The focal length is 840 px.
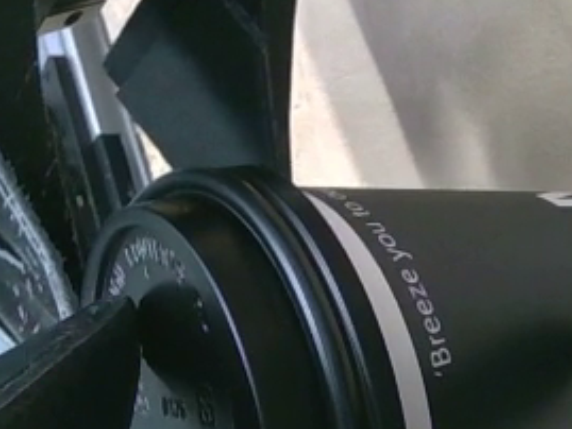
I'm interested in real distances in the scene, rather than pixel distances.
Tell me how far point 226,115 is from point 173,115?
0.02 m

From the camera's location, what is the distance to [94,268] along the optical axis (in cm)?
16.0

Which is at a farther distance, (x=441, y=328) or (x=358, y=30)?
(x=358, y=30)

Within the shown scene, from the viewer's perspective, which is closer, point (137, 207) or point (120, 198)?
point (137, 207)

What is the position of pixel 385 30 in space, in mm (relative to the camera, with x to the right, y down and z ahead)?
(32, -58, 263)

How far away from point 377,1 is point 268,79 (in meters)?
0.08

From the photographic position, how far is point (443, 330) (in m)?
0.13

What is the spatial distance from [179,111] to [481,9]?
87mm

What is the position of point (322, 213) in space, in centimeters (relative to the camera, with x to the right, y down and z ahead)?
(0.6, 0.0, 13.4)

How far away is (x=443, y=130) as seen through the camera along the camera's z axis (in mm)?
246

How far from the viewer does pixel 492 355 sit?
13.3 centimetres

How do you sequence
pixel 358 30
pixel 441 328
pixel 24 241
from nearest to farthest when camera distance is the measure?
pixel 441 328 < pixel 24 241 < pixel 358 30

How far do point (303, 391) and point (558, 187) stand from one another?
117 millimetres

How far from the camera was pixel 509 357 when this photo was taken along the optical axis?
13.5 cm

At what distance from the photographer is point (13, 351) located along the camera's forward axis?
11.8 centimetres

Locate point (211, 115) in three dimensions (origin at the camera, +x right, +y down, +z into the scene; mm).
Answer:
(-19, -26, 220)

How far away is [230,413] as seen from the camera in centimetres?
12.3

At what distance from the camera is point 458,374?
128 mm

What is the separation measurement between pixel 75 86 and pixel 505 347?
401mm

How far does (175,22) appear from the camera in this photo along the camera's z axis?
216mm

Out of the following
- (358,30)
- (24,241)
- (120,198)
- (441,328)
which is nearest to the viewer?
(441,328)

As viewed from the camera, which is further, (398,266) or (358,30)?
(358,30)
